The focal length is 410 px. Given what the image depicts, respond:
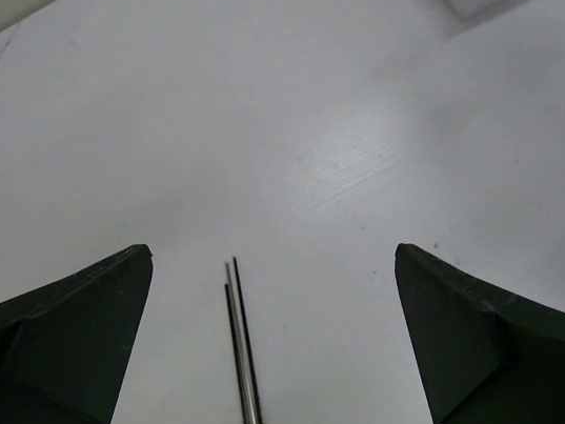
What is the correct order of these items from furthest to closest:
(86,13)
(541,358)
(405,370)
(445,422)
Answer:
(86,13), (405,370), (445,422), (541,358)

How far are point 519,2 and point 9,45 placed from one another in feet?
2.00

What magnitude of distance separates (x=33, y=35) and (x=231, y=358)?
1.486ft

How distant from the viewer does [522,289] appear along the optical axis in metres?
0.42

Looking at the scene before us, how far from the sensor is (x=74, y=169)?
47.4cm

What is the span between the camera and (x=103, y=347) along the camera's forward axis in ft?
0.37

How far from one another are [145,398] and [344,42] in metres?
0.45

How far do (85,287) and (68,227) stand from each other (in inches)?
16.06

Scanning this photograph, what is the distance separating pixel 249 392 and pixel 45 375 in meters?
0.37

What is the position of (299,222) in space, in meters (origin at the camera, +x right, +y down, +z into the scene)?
(0.018, 0.011, 0.448)

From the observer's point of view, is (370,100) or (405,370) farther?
(370,100)

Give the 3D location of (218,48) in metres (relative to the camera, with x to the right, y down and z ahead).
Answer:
(-0.075, -0.192, 0.481)

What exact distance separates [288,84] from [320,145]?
0.08 metres

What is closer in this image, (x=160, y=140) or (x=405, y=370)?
(x=405, y=370)

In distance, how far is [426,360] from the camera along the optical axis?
11.9 centimetres

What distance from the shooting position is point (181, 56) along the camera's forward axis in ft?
1.59

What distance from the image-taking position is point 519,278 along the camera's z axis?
42.3 cm

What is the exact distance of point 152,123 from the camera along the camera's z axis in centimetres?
47.5

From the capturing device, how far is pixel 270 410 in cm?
42.4

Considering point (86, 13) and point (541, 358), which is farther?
point (86, 13)

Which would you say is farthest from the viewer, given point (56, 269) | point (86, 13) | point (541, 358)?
point (86, 13)

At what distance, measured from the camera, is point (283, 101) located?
1.532 feet

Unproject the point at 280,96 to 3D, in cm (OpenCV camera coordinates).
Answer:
(-0.2, -13.2, 46.8)
